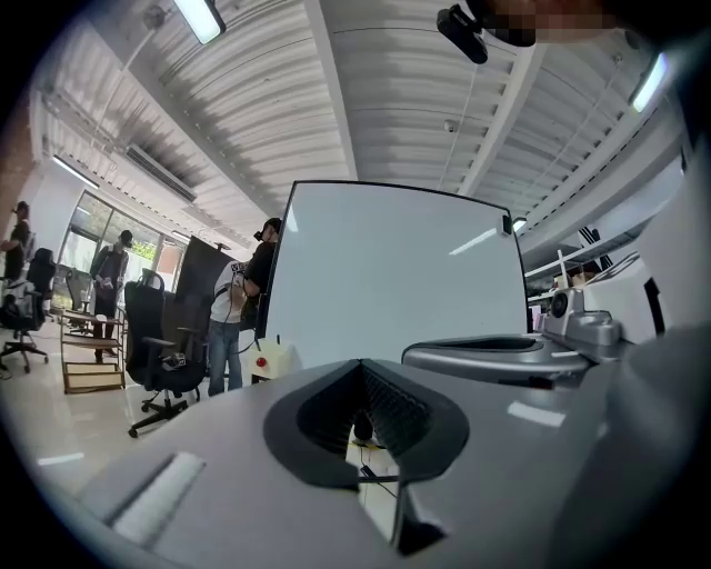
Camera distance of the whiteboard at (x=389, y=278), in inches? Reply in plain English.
The estimated depth of the whiteboard at (x=389, y=278) from the camera is 23.9 inches.
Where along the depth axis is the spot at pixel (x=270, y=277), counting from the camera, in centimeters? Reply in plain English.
The spot at pixel (x=270, y=277) has a depth from the camera of 61.6 centimeters.
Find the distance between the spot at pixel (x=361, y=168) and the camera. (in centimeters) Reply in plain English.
In camera coordinates, the spot at pixel (x=361, y=168) has a depth of 185.2 centimeters.
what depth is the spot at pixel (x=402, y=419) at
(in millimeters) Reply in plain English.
The spot at pixel (x=402, y=419) has a depth from the camera of 71 millimeters.
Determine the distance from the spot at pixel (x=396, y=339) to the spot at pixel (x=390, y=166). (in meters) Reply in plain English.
The straight-line distance between the spot at pixel (x=396, y=339) and the spot at pixel (x=390, y=166) is 2.038 meters.
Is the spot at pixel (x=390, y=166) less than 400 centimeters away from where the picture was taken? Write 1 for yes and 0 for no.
1
